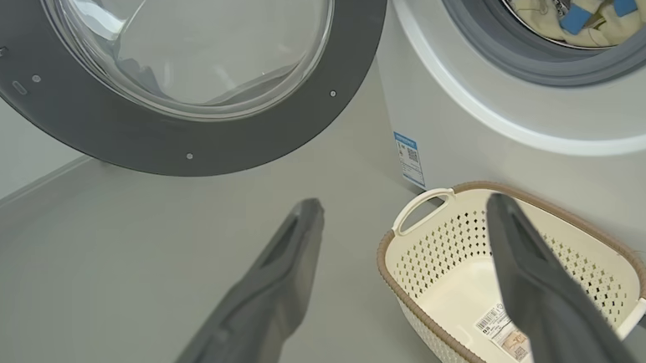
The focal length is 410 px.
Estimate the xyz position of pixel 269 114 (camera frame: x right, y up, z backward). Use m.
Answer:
(-0.065, 0.085, -0.542)

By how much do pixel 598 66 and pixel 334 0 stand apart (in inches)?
11.87

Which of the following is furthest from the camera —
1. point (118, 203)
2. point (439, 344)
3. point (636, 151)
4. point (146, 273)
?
point (118, 203)

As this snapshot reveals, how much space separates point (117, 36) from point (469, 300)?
1.739 feet

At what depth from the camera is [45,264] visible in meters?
0.953

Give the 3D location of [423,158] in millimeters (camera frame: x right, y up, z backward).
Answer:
(173, 39, -698)

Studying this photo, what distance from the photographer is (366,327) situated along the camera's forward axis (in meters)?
0.601

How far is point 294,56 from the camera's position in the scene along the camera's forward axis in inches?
20.12

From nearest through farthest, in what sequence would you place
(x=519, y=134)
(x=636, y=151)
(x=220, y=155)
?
(x=636, y=151)
(x=519, y=134)
(x=220, y=155)

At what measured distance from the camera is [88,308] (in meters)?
0.809

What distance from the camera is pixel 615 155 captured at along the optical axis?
1.209 ft

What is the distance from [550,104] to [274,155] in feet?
1.172

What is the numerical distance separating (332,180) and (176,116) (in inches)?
17.59

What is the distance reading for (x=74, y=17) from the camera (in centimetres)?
42.4

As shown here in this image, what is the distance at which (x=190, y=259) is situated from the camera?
834 millimetres

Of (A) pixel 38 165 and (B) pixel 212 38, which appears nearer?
(B) pixel 212 38

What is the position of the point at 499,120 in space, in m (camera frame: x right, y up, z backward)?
(0.228, 0.078, -0.504)

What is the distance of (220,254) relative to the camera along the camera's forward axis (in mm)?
821

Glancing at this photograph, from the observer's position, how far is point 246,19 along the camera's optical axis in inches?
18.27

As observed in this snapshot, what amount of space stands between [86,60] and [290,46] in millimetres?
204

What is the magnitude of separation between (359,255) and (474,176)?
0.787 ft

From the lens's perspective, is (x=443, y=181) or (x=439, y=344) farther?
(x=443, y=181)

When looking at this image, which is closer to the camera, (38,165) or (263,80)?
(263,80)
